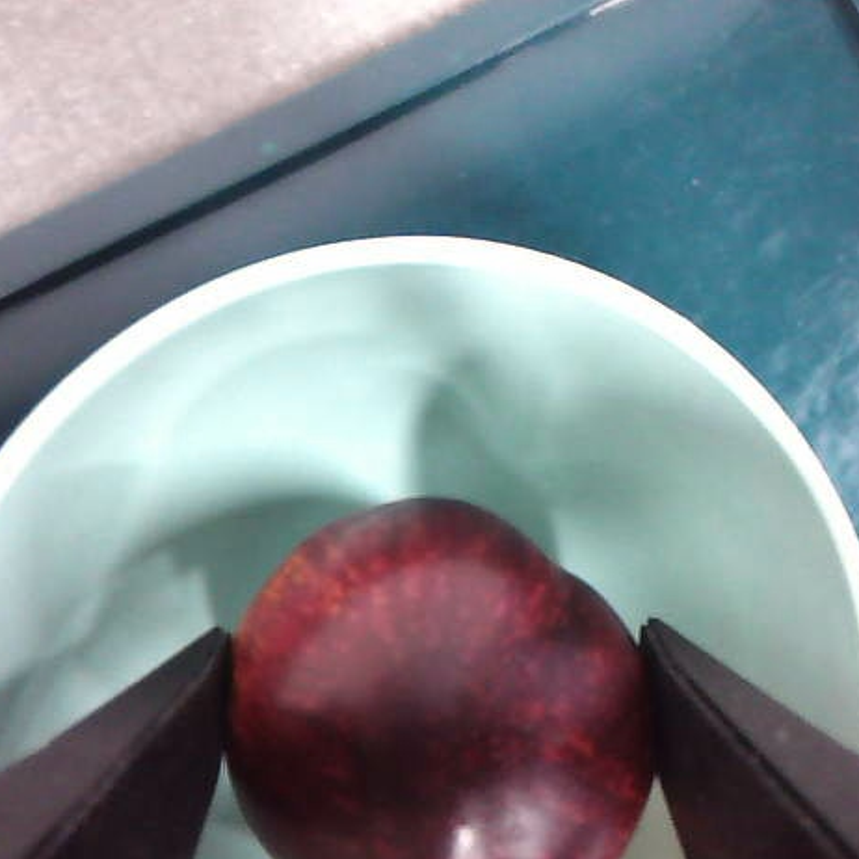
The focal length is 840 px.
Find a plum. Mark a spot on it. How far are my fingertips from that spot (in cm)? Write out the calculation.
Where the fingertips would meet: at (446, 648), depth ≈ 12.3 cm
Plum: at (441, 696), depth ≈ 9.5 cm
Forward = object depth - fingertip depth = 9.5 - 12.3 = -2.8 cm
Right of the fingertips ≈ -0.1 cm
Down from the fingertips ≈ -0.1 cm
Total distance = √(forward² + right² + down²) = √((-2.8)² + (-0.1)² + (-0.1)²) = 2.8 cm
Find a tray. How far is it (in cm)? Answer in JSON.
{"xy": [761, 203], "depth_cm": 17.1}
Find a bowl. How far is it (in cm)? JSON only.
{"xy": [761, 465], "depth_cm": 11.6}
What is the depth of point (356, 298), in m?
0.119
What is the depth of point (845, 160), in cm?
17.3
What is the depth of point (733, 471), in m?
0.122
